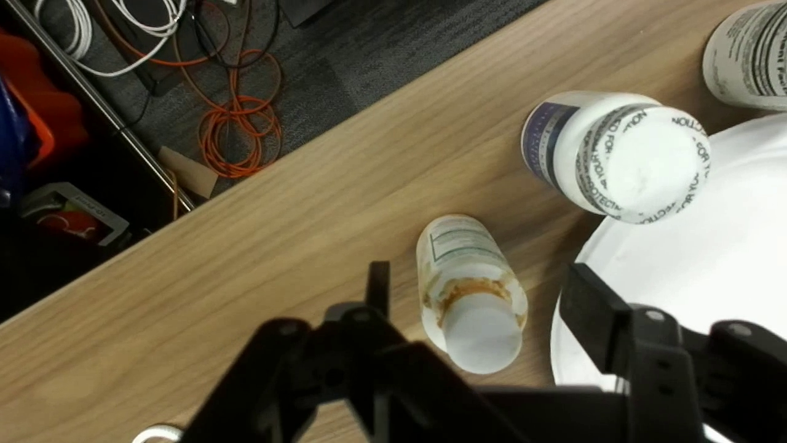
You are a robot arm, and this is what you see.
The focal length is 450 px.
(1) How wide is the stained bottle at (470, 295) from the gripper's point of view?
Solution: about 4.0 centimeters
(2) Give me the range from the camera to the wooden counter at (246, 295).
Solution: about 26.2 centimeters
